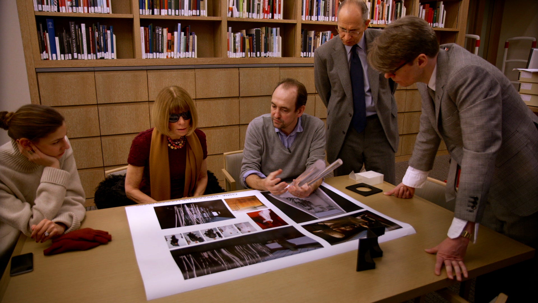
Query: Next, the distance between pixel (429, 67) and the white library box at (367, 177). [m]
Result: about 0.68 metres
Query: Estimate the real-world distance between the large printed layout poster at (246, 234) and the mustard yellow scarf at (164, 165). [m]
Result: about 0.83 metres
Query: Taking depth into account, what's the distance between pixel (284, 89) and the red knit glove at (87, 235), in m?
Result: about 1.13 metres
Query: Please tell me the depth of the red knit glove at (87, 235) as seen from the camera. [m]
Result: about 1.53 metres
